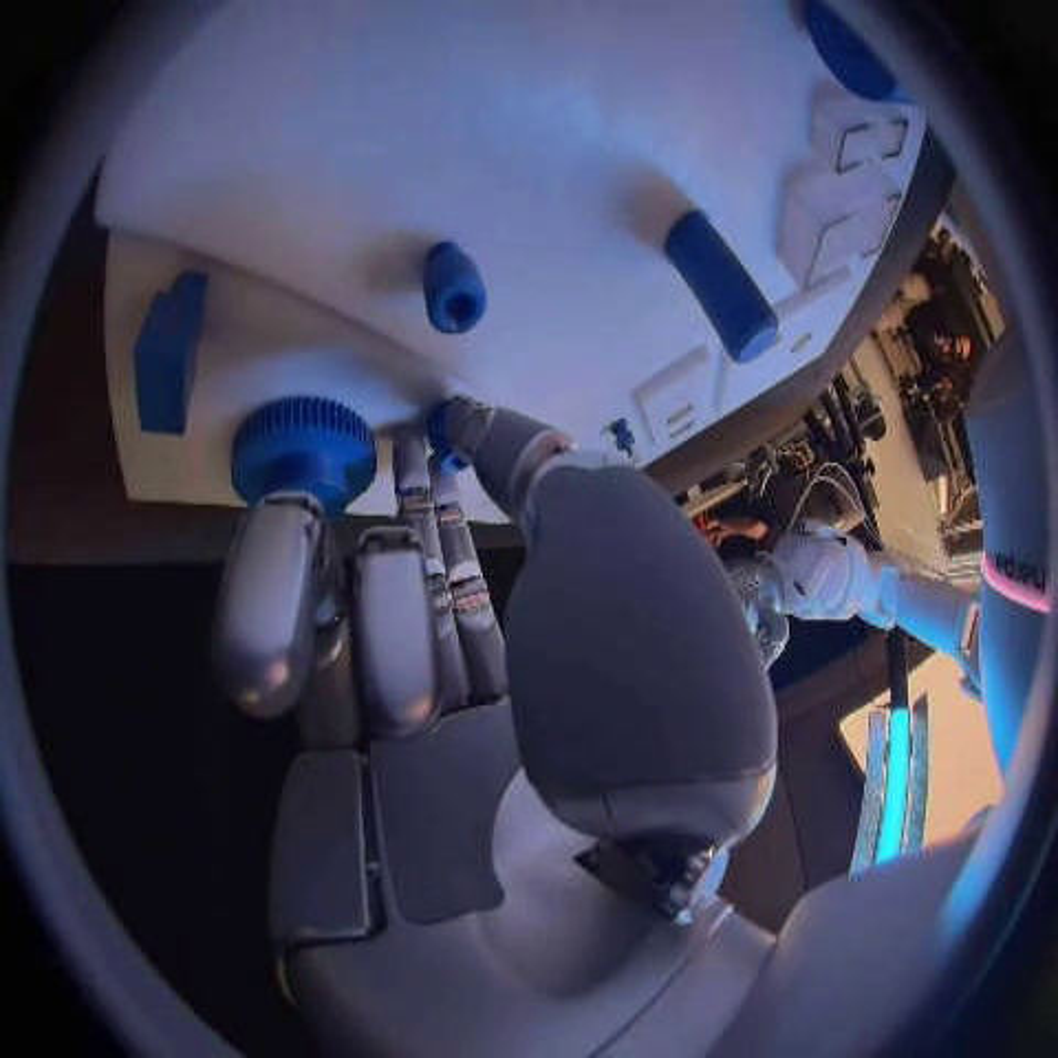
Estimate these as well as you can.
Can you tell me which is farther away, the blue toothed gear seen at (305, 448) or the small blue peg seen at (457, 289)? the blue toothed gear
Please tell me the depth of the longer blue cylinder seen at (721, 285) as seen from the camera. approx. 5.8 cm
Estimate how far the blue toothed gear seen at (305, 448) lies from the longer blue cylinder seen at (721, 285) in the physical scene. approx. 13.1 cm
